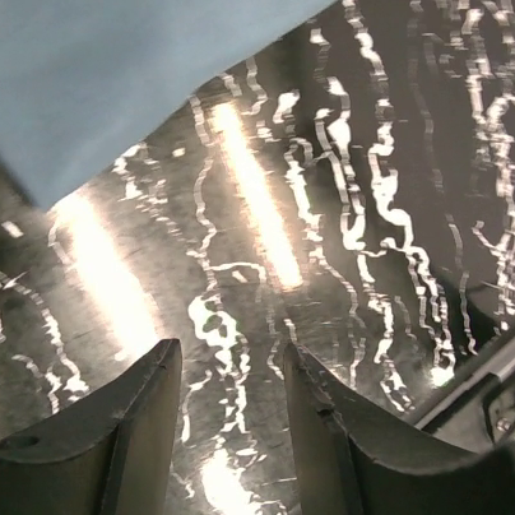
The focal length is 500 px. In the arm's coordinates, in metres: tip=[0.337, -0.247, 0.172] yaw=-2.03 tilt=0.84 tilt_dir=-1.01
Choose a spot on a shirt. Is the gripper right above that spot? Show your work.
Shirt: at (96, 65)
Going straight down, the gripper lands at: (96, 277)
Offset right in the image ≈ 0.000 m
Offset up in the image ≈ 0.112 m
Image right, in the arm's axes = (cos(yaw), sin(yaw)) = (cos(-2.03), sin(-2.03)) = (-0.443, -0.896)
Image up, in the arm's axes = (-sin(yaw), cos(yaw)) = (0.896, -0.443)
Move = offset right × image right + offset up × image up = 0.000 × (-0.443, -0.896) + 0.112 × (0.896, -0.443) = (0.100, -0.050) m
Target = tip + move = (0.337, -0.247) + (0.100, -0.050) = (0.437, -0.297) m
Length of the move = √(0.100² + (-0.050)²) = 0.112 m
Lined up (within 0.02 m)? 0.112 ≥ 0.02, so no
